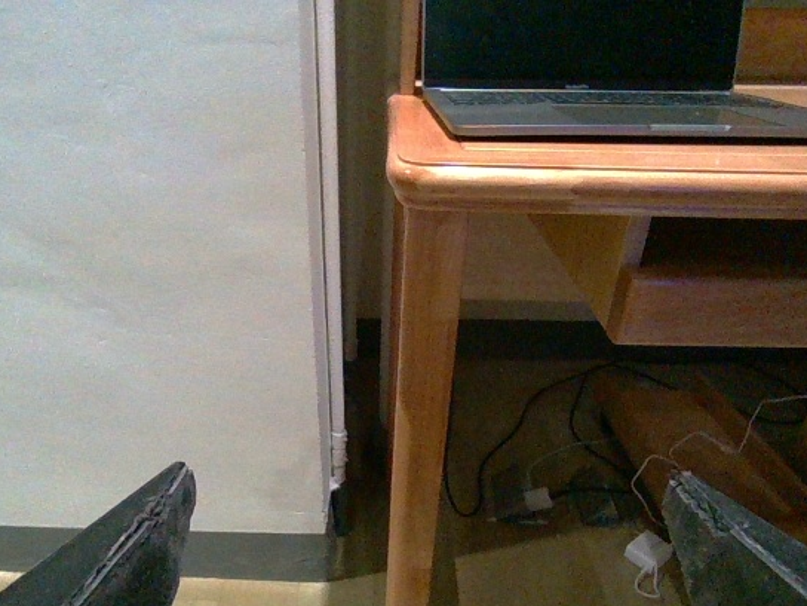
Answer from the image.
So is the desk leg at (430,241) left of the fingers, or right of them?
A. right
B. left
A.
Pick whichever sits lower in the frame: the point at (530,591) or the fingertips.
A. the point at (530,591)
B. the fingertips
A.
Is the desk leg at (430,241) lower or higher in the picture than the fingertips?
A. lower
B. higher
B.
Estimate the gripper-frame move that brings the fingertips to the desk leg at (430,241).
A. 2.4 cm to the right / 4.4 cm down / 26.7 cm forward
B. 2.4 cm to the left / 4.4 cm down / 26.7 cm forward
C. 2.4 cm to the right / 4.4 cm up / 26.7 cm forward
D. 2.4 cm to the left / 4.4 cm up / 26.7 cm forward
A.
